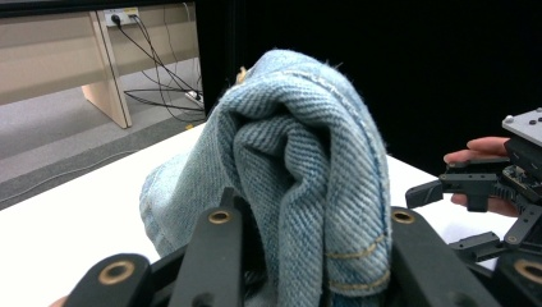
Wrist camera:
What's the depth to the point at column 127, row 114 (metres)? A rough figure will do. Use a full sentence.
The point at column 127, row 114 has a depth from the camera of 1.7 m.
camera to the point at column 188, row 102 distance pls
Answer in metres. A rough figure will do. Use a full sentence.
The depth of the point at column 188, row 102 is 2.1 m.
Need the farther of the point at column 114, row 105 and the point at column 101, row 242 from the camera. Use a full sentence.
Seen from the camera, of the point at column 114, row 105 and the point at column 101, row 242 the further one is the point at column 114, row 105.
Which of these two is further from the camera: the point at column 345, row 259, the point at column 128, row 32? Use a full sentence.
As for the point at column 345, row 259 and the point at column 128, row 32, the farther away is the point at column 128, row 32.
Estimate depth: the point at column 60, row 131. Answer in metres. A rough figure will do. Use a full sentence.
In camera coordinates, the point at column 60, row 131 has a depth of 1.7 m.
